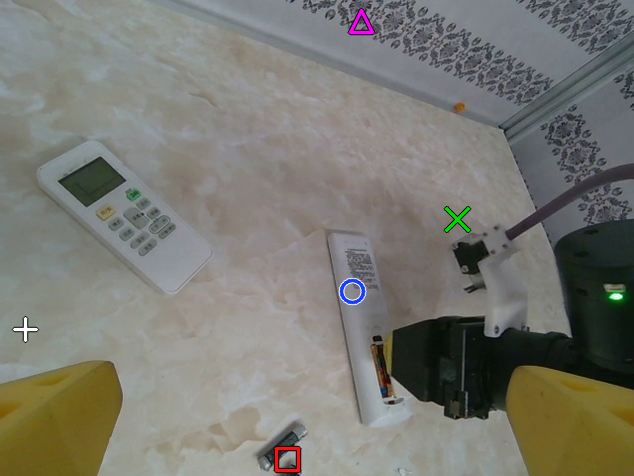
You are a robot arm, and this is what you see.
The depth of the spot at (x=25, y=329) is 244 mm.
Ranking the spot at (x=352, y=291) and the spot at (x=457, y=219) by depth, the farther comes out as the spot at (x=457, y=219).
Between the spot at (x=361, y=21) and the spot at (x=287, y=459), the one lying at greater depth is the spot at (x=361, y=21).
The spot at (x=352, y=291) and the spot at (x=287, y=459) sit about 153 mm from each other.
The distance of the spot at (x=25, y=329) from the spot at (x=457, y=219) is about 496 mm.
